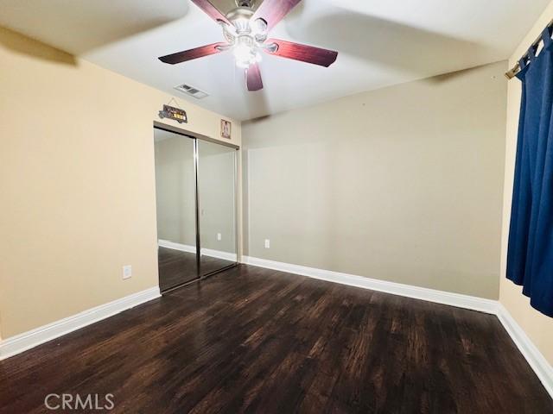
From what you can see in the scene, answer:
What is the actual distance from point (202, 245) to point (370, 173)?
2734 mm

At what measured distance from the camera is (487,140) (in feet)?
7.36

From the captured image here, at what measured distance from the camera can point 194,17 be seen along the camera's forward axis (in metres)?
1.61

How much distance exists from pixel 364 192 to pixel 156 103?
2696mm

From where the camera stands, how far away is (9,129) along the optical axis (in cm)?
170

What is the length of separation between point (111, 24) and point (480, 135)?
334 centimetres

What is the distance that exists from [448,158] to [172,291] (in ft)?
11.4

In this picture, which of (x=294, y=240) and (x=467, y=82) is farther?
(x=294, y=240)

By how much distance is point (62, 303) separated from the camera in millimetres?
1979

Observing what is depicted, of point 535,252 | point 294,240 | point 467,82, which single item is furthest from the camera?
point 294,240

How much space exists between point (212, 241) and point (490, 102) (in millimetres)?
3982

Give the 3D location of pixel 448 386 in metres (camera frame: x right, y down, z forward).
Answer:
(1.07, 1.12, 1.43)

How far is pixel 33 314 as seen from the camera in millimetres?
1821

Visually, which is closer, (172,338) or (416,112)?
(172,338)

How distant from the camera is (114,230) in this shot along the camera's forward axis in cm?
232

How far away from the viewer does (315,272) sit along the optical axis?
329cm

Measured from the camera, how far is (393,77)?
2.46 meters

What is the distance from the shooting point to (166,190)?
13.1ft

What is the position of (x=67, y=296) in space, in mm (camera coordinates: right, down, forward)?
(-1825, 782, 2010)

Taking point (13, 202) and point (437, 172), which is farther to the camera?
point (437, 172)

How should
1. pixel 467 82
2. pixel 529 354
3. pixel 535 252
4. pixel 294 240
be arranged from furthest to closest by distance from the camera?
1. pixel 294 240
2. pixel 467 82
3. pixel 529 354
4. pixel 535 252

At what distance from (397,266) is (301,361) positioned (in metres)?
1.70

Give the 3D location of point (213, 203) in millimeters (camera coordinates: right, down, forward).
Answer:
(-1048, -51, 3844)
